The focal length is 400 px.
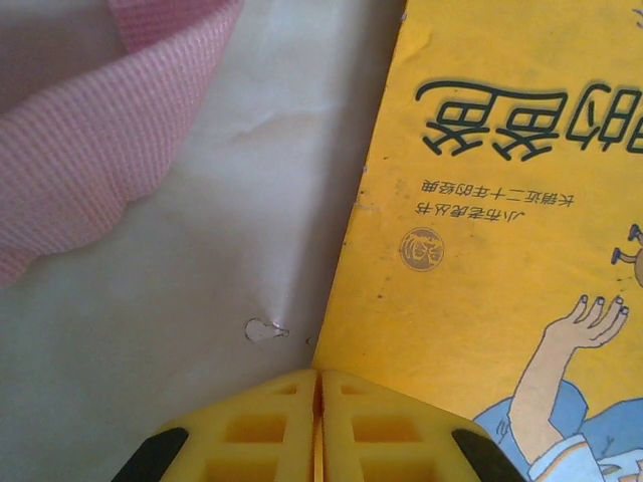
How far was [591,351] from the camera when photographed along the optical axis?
10.5 cm

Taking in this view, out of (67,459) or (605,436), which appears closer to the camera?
(67,459)

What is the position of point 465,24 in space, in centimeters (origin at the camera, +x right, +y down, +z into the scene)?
(3.3, -4.8, 8.6)

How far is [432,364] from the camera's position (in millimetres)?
99

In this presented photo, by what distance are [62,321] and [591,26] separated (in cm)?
12.6

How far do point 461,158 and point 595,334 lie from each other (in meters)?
0.062

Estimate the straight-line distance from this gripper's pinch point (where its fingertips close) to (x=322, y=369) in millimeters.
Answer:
5

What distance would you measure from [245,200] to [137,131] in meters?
0.026

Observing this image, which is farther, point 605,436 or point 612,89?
point 605,436

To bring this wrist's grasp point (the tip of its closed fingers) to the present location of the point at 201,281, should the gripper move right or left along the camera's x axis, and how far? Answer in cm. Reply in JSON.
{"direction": "left", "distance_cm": 2.5}

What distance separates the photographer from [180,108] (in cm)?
7.2

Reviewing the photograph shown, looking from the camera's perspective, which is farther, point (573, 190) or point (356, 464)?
point (573, 190)

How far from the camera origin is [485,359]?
101mm

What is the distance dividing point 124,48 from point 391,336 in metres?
0.082

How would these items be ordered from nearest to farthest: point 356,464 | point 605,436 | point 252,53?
1. point 356,464
2. point 252,53
3. point 605,436

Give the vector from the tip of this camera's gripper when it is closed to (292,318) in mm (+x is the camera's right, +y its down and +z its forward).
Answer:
(-6, -16, 4)

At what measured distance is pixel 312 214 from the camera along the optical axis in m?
0.096

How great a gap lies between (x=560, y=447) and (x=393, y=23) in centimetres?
12.4

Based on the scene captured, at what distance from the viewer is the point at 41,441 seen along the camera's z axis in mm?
72

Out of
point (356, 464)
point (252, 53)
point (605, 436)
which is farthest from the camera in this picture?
point (605, 436)

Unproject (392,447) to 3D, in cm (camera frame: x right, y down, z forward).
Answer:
(1.2, 3.1, 6.0)

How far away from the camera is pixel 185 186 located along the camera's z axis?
7.8 centimetres

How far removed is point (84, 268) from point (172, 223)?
0.017 metres

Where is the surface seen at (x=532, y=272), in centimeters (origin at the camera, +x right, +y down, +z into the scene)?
(5.5, 0.7, 9.8)

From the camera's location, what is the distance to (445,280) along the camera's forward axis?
96mm

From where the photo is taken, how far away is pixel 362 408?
72 millimetres
